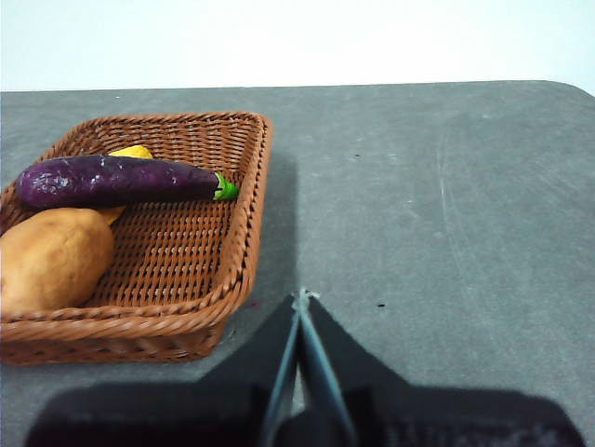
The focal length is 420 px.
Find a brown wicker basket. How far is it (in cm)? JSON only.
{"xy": [182, 270], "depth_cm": 30.8}
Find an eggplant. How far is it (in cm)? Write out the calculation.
Location: (79, 181)
Edges: (17, 182), (223, 178)
Size in pixels = √((223 − 17)² + (182 − 178)²) = 206 px
True size ≈ 15.0 cm
Distance from the camera = focal length × true size ÷ size in pixels = 420 × 15.0 ÷ 206 = 30.6 cm
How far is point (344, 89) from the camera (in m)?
0.689
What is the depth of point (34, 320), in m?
0.201
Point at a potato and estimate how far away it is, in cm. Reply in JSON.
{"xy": [57, 253], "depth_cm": 24.6}
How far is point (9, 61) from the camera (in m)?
0.683
